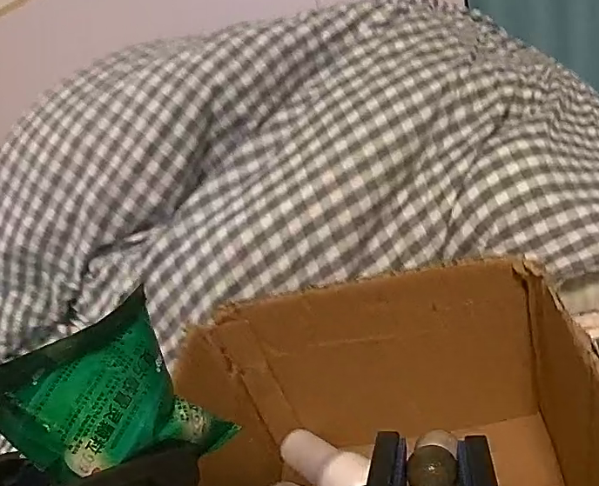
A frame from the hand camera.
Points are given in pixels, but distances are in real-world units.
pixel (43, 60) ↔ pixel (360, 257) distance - 1269 mm
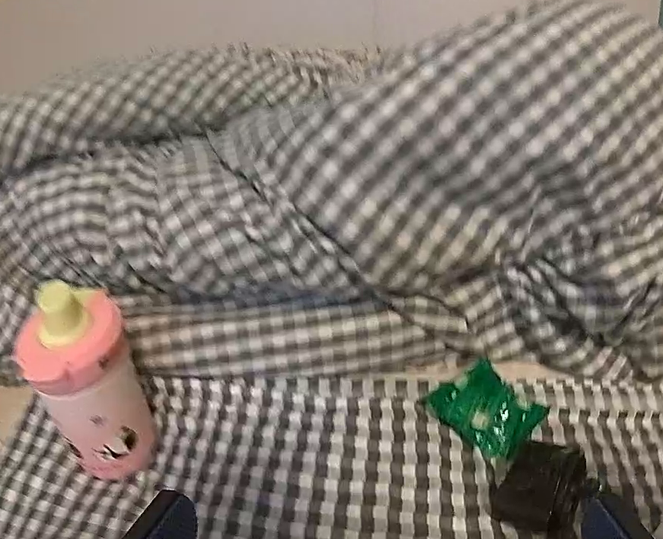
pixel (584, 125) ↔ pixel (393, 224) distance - 160 mm
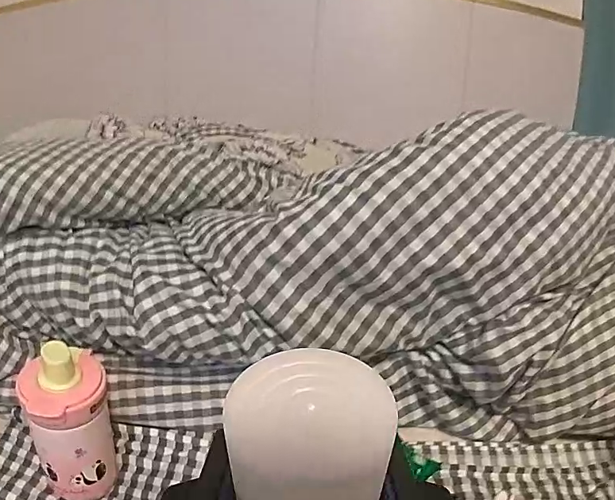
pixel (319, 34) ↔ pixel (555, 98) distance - 659 mm
